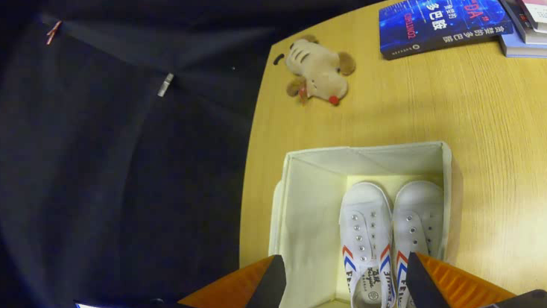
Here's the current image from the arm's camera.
In the depth comparison of the blue book at <443, 19> and the spot at <378, 64>, the closer one is the blue book at <443, 19>.
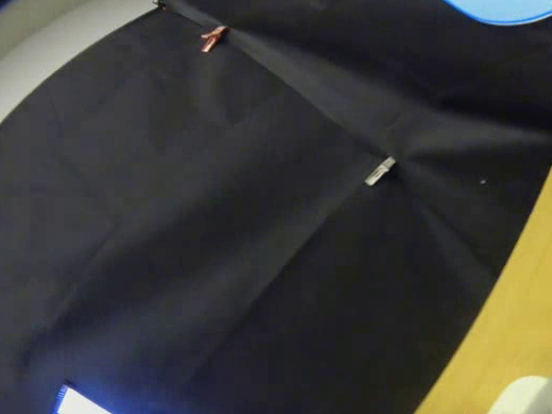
In the depth comparison of the spot at <265, 326> and the spot at <244, 148>, the closer one is the spot at <265, 326>.
